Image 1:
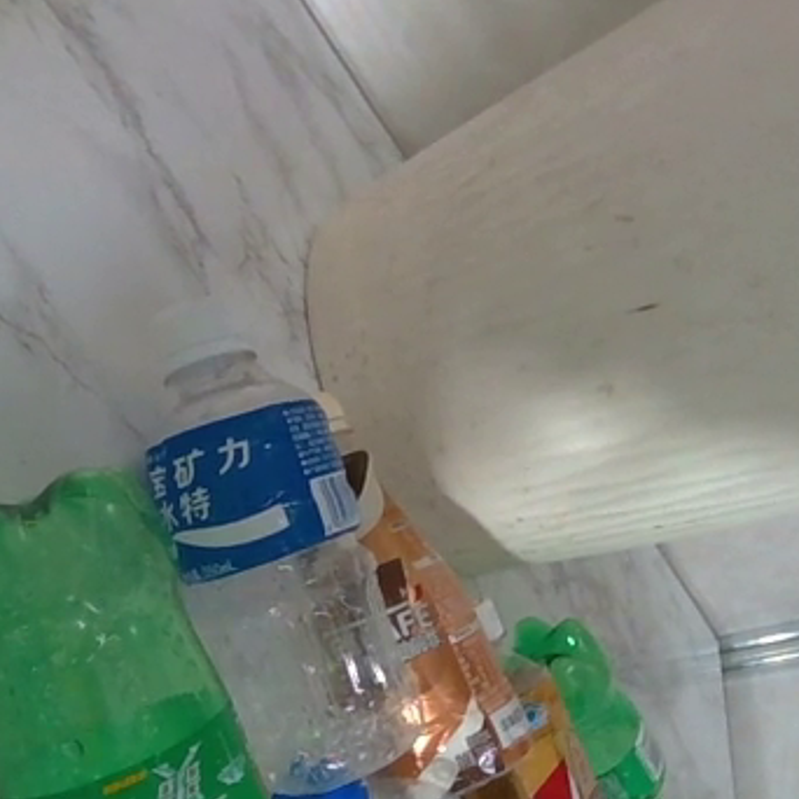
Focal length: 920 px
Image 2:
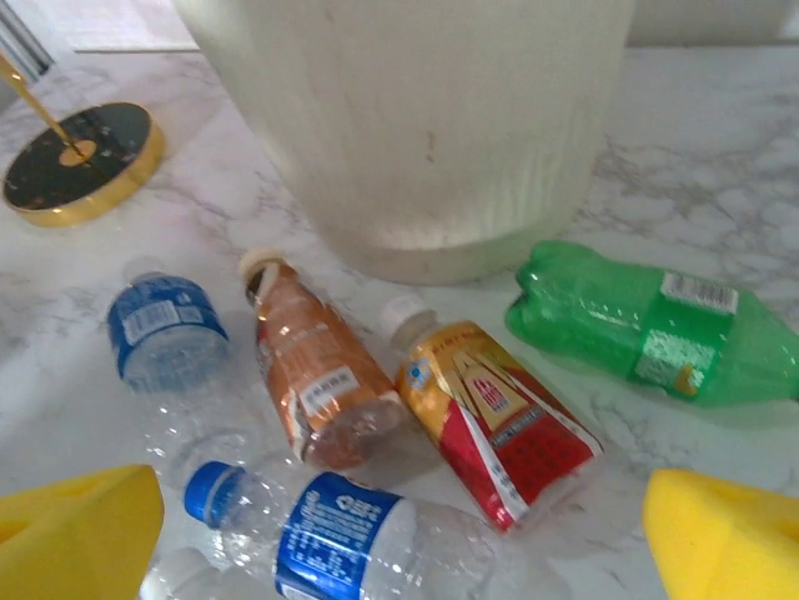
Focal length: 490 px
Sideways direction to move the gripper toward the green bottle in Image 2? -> Right
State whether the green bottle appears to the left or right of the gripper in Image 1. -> Left
